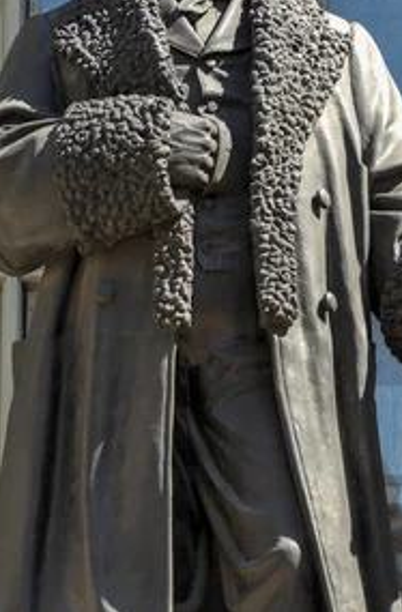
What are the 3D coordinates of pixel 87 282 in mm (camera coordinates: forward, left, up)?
(8950, 279, 58)

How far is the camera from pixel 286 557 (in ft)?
28.5

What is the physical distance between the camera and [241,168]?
8986 mm

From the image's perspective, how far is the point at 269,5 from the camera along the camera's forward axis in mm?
9191

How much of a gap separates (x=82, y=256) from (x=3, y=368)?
2.31m

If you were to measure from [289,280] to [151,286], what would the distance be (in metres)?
0.33

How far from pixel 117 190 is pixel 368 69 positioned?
91 centimetres

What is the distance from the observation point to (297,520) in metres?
8.76

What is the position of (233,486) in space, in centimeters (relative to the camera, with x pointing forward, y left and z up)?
(882, -8, -44)

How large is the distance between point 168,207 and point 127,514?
29.3 inches

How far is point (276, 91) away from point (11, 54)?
0.73 metres

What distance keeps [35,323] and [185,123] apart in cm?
63

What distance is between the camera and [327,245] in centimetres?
907

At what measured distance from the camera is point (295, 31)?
30.1 ft

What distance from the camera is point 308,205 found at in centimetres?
901

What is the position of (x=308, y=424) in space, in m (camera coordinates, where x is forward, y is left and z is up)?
(8.82, -0.26, -0.29)

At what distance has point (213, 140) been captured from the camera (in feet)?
29.2

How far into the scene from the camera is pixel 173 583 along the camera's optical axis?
877 centimetres
